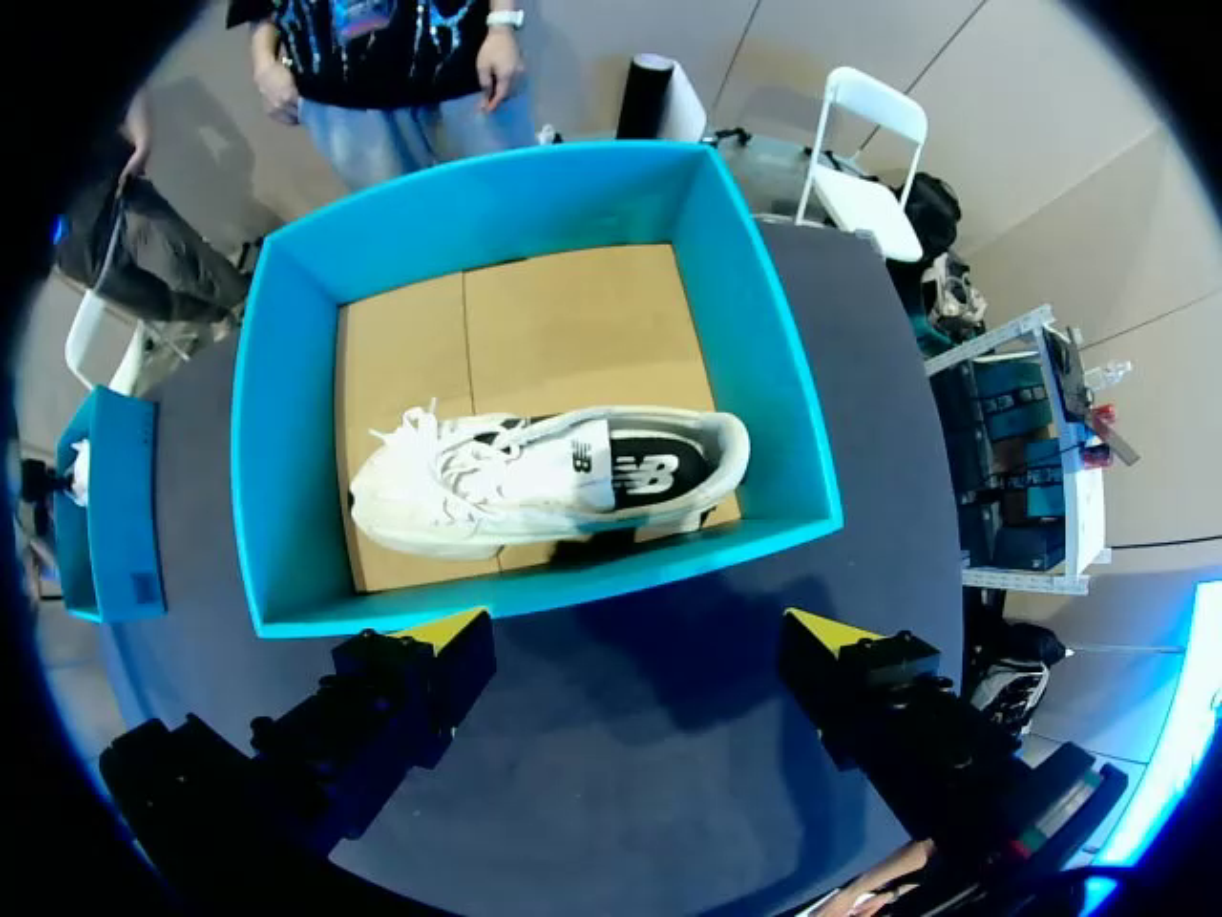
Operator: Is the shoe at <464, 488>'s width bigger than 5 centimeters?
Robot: Yes.
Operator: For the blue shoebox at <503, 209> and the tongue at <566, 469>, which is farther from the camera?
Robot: The blue shoebox.
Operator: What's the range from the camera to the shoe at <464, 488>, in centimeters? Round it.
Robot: About 23 centimeters.
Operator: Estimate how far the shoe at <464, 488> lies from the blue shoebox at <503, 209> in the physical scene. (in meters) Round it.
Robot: About 0.23 meters.
